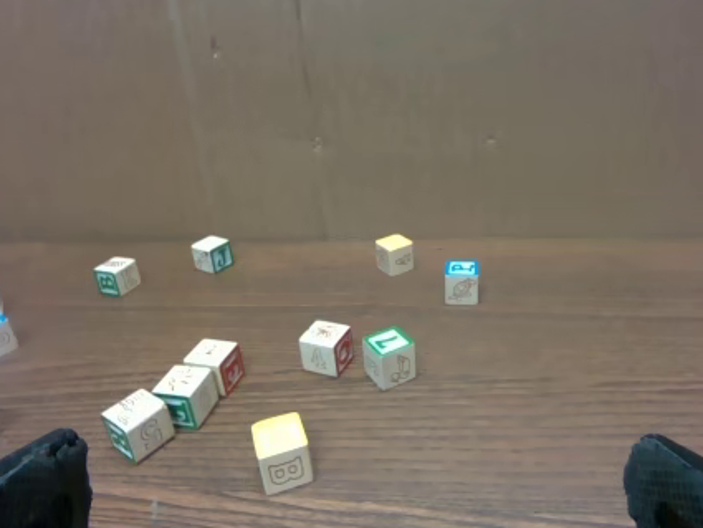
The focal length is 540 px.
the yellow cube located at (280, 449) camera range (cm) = 30.8
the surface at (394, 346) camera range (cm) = 38.6
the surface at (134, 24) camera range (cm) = 58.8
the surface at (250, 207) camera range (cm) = 65.7
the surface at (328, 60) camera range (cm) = 56.2
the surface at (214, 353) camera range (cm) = 40.3
